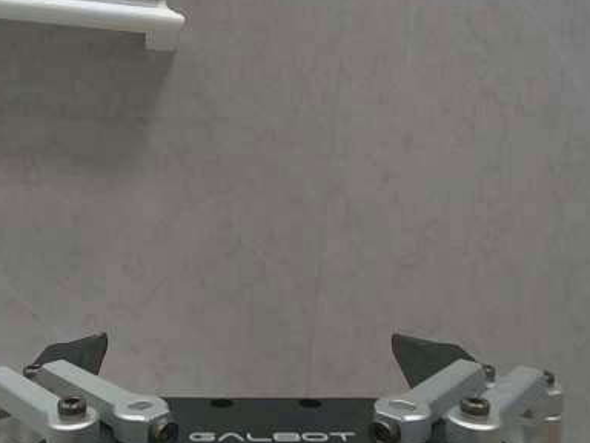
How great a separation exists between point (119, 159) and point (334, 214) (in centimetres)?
22.5

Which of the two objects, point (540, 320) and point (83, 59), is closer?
point (83, 59)

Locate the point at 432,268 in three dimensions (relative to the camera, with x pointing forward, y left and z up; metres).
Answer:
(0.661, -0.143, -0.049)

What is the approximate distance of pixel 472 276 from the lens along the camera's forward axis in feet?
2.20

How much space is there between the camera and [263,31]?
57.9cm

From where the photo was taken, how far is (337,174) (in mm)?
621

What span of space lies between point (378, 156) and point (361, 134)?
1.13 inches

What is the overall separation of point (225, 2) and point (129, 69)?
0.11 metres

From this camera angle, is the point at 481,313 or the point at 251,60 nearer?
the point at 251,60

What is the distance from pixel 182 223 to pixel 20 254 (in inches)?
6.29

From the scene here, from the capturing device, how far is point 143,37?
0.55 m

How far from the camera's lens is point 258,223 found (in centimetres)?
61.1

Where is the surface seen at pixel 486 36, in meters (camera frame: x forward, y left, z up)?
(0.630, -0.192, 0.189)

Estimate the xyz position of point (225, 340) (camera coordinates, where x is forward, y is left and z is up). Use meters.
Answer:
(0.622, 0.074, -0.123)

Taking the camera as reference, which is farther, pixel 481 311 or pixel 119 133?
pixel 481 311

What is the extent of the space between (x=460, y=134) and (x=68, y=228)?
409 millimetres

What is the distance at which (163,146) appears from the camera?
57.5cm

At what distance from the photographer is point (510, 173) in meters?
0.66

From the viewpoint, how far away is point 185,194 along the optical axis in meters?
0.59

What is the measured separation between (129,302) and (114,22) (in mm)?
277

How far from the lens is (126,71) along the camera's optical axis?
555mm
